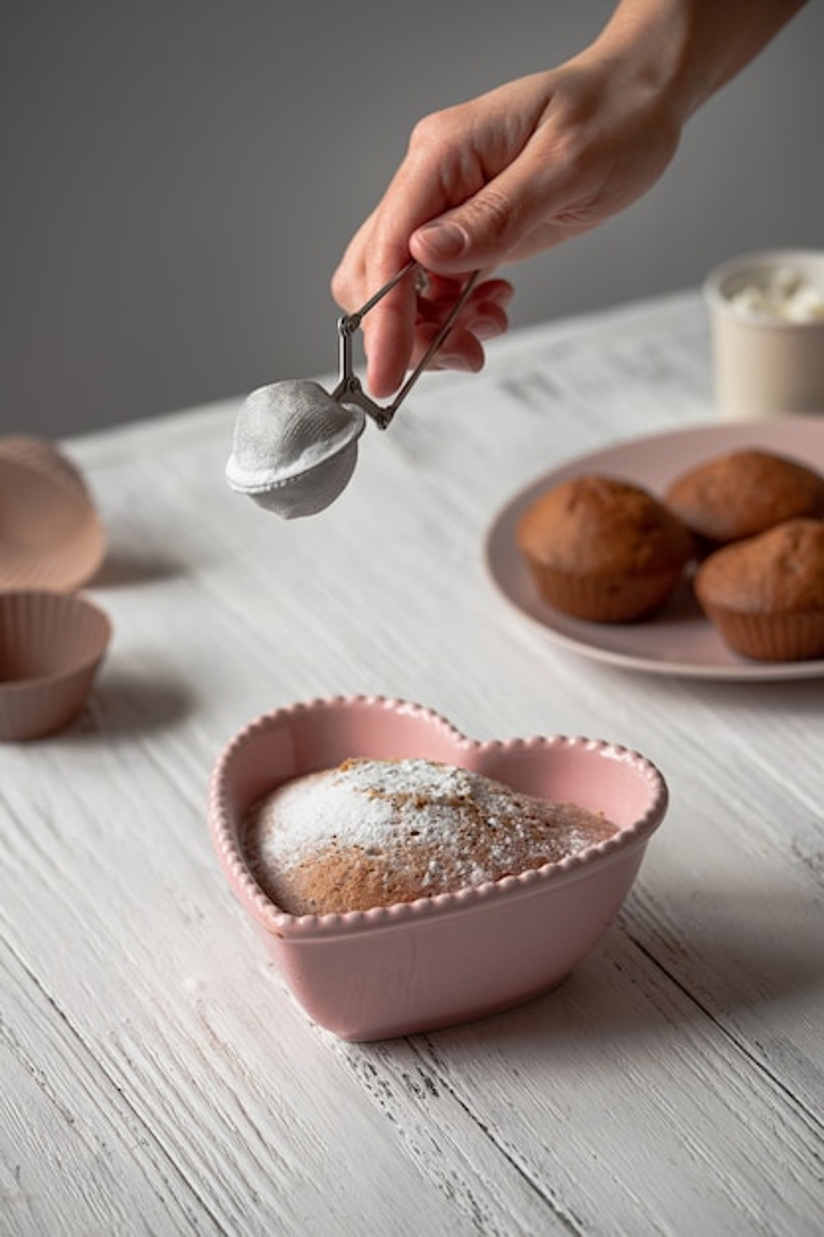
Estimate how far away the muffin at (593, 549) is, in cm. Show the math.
Edge pixels: (517, 545), (692, 545)
Physical size ≈ 7.1 cm
Size in the image = 692 − 517 = 175 px
Focal length ≈ 2580 px
Distance = focal length × physical size ÷ size in the image = 2580 × 7.1 ÷ 175 = 104.7 cm
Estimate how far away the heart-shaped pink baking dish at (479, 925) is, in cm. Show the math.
Edge pixels: (211, 810), (667, 810)
Physical size ≈ 14.8 cm
Size in the image = 667 − 211 = 456 px
Distance = focal length × physical size ÷ size in the image = 2580 × 14.8 ÷ 456 = 83.7 cm
